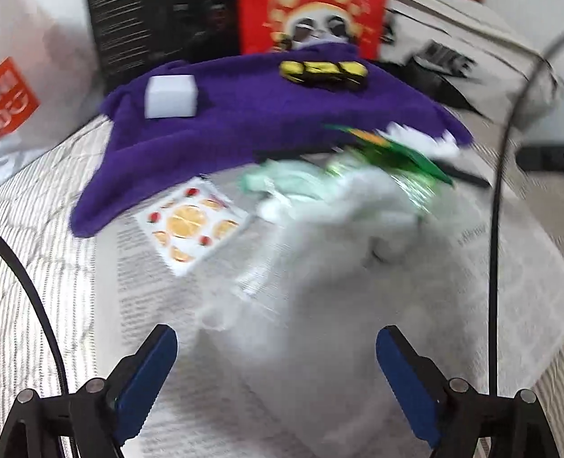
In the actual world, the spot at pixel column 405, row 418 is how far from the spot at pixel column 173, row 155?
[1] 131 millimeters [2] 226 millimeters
2
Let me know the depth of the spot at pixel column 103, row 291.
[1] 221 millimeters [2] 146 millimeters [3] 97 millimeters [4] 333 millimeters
2
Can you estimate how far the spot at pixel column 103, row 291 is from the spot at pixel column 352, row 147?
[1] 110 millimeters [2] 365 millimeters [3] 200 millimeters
3
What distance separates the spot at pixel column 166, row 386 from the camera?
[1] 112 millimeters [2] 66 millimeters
1
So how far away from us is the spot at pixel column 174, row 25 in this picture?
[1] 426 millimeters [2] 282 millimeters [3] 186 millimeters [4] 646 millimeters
2
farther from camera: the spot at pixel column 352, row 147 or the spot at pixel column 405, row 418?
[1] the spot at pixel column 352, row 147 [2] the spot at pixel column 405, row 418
1
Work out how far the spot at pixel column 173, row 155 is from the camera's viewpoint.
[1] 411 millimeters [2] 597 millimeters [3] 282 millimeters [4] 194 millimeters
4
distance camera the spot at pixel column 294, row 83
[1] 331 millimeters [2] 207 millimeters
1
